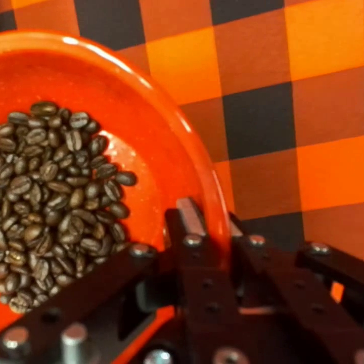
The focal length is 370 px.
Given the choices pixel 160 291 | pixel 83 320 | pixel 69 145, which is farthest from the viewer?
pixel 69 145

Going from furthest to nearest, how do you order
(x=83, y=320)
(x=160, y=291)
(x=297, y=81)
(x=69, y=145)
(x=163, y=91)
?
(x=297, y=81) → (x=69, y=145) → (x=163, y=91) → (x=160, y=291) → (x=83, y=320)

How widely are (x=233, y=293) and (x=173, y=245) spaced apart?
0.123 ft

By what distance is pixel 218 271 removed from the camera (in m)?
0.106

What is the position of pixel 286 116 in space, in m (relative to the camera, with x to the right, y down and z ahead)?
(0.062, -0.039, 0.236)

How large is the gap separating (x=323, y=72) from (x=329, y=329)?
0.180 m

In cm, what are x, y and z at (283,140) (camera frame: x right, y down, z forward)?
(6.2, -2.5, 24.0)

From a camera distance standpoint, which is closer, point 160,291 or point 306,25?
point 160,291

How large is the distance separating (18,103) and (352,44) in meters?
0.190

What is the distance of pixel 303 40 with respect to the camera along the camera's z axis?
0.741 ft

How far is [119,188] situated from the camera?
0.693ft

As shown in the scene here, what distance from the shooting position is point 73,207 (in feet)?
0.682

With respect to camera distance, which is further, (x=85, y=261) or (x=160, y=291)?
(x=85, y=261)

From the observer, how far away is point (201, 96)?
9.24 inches

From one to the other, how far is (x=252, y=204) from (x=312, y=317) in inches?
6.29

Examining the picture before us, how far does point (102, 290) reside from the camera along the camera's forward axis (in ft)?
0.322

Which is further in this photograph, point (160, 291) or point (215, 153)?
point (215, 153)

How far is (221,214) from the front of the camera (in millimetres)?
148

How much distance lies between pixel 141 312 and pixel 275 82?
0.165 metres

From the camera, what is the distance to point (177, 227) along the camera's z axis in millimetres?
148

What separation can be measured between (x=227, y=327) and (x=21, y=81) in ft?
0.510

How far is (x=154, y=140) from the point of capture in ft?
0.606

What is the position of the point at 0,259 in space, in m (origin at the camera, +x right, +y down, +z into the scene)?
(-0.105, 0.046, 0.204)
